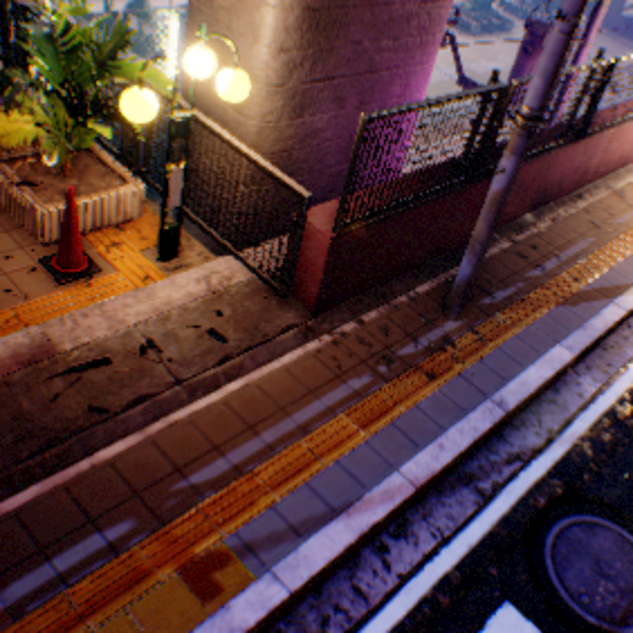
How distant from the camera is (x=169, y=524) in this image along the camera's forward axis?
208 inches

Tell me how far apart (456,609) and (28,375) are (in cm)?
367

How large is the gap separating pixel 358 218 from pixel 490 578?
324 centimetres

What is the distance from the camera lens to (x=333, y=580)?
538 cm

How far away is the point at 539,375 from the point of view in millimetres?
7196

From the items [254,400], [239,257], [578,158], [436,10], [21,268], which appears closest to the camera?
[254,400]

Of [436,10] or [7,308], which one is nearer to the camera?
[7,308]

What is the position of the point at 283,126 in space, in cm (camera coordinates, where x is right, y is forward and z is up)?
(-32, 774, 207)

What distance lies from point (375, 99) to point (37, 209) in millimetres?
4056

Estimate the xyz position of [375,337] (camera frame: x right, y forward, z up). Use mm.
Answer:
(628, 7181, -194)

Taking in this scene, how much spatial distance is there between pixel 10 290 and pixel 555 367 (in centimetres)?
524

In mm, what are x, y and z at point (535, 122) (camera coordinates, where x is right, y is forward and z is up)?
(1946, 6055, 1722)

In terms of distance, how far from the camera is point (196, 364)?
6360 millimetres

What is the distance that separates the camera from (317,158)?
846 centimetres

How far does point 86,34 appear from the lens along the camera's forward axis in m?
6.18

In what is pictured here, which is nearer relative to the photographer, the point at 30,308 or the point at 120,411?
the point at 120,411

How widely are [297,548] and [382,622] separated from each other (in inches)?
31.3

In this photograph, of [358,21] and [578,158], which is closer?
[358,21]

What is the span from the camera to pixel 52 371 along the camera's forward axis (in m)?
5.88

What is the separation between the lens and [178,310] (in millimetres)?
6629

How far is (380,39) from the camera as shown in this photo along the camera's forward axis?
7.93 metres

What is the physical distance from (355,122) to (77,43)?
3.32m

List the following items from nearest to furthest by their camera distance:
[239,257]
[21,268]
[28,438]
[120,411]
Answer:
[28,438] < [120,411] < [21,268] < [239,257]
